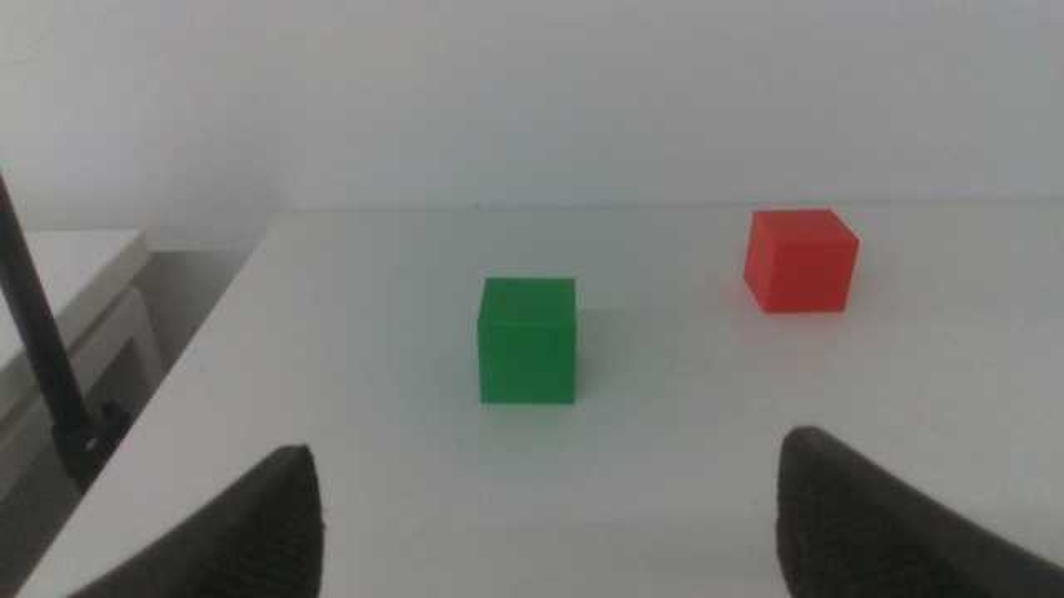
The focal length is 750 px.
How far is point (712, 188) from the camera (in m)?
0.64
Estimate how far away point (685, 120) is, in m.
0.61
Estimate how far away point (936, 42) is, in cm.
57.9
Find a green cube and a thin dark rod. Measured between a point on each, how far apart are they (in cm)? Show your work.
Green cube: pixel (531, 339), depth ≈ 38.6 cm
Thin dark rod: pixel (35, 316), depth ≈ 37.6 cm
Difference across the image ≈ 24.7 cm
Depth difference = 38.6 - 37.6 = 1.0 cm
Total distance = sqrt(difference across the image^2 + depth difference^2) = sqrt(24.7^2 + 1.0^2) = 24.7 cm
